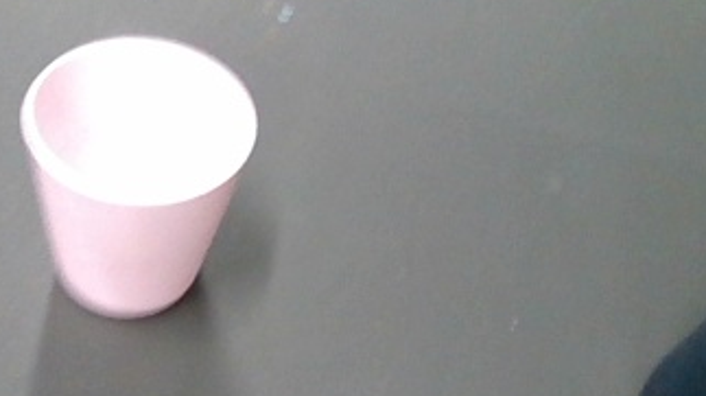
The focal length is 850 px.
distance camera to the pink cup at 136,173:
325 millimetres
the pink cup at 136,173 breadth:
71 millimetres
